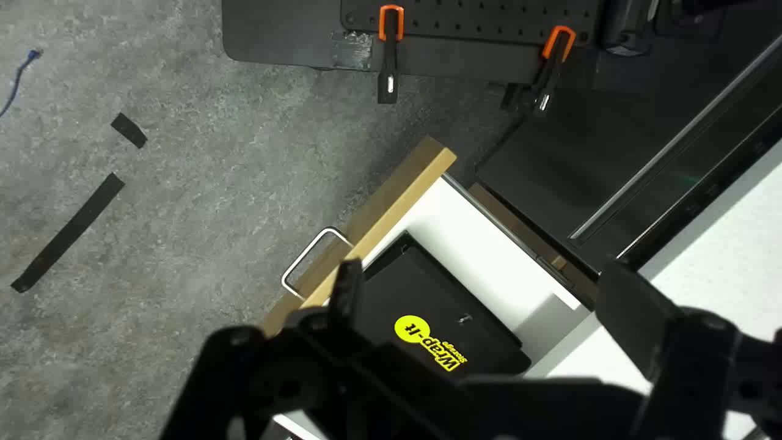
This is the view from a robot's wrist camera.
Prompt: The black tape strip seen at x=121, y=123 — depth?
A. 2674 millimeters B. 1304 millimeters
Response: B. 1304 millimeters

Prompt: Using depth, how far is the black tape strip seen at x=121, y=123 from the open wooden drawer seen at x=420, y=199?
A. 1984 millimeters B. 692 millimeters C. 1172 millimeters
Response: C. 1172 millimeters

